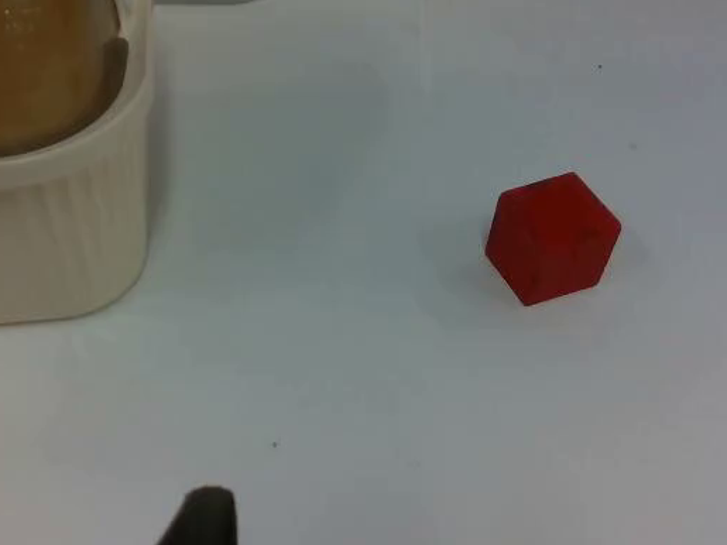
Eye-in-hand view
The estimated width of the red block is 7.8 cm.
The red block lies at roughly 47.6 cm from the camera.
